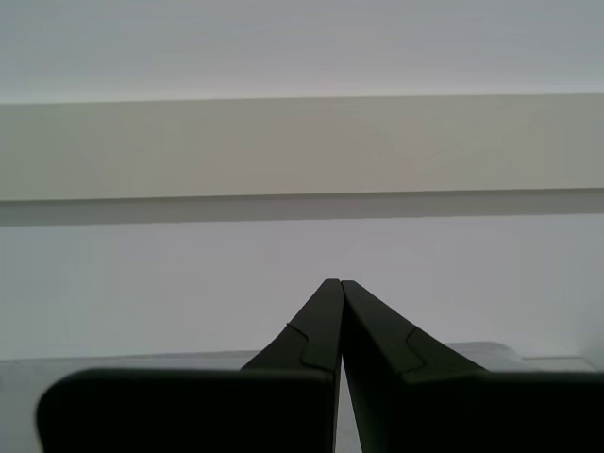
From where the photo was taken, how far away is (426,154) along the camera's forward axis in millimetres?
461

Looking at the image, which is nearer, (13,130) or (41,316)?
(13,130)

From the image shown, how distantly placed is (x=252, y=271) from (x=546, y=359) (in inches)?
20.70

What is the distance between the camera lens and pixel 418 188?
1.572ft

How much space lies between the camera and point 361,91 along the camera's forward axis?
1.518 ft

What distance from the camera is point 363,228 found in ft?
1.793

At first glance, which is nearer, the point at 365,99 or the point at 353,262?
the point at 365,99

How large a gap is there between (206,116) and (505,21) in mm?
381

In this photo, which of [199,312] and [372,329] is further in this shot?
[199,312]

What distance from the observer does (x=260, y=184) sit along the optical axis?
46.9 centimetres

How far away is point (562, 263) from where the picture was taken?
573mm

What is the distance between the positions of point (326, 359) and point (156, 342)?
62.3 cm

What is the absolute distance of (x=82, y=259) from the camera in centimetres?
55.1

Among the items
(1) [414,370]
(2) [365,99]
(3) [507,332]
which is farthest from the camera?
(3) [507,332]

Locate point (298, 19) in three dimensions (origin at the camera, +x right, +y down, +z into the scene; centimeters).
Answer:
(-1.3, -25.1, 43.6)

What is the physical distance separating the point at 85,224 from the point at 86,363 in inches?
9.72

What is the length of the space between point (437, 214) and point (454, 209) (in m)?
0.026

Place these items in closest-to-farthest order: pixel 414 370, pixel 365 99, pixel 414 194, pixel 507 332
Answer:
pixel 414 370 < pixel 365 99 < pixel 414 194 < pixel 507 332

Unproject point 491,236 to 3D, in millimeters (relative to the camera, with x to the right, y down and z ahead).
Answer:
(277, 12, 556)

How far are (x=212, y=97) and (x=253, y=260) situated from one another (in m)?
0.240

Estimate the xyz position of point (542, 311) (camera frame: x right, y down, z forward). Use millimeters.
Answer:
(386, 138, 602)

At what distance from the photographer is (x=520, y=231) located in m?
0.554

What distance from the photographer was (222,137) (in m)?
0.445
